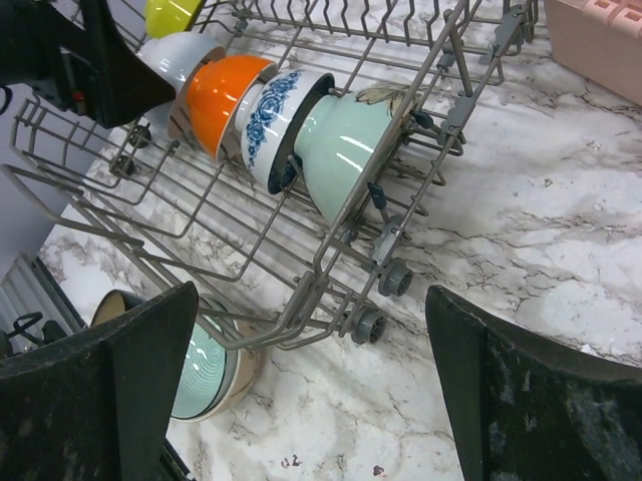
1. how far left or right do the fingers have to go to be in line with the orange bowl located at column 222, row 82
Roughly 0.085 m left.
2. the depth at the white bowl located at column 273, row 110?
Maybe 0.307 m.
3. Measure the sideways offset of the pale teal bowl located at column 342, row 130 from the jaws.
Around 0.019 m right.
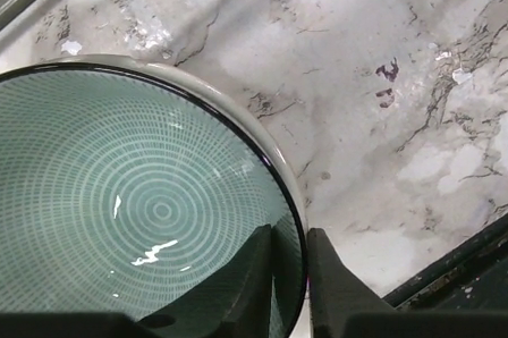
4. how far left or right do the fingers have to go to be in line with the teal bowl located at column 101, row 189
Roughly 0.069 m left.
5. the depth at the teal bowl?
Maybe 0.159 m.
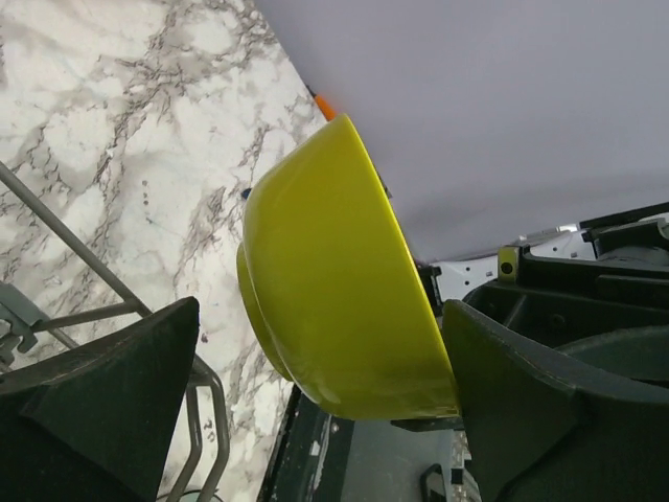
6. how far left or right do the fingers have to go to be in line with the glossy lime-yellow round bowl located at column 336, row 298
Roughly 0.006 m right.
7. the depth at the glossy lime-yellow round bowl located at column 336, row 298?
Maybe 0.112 m.
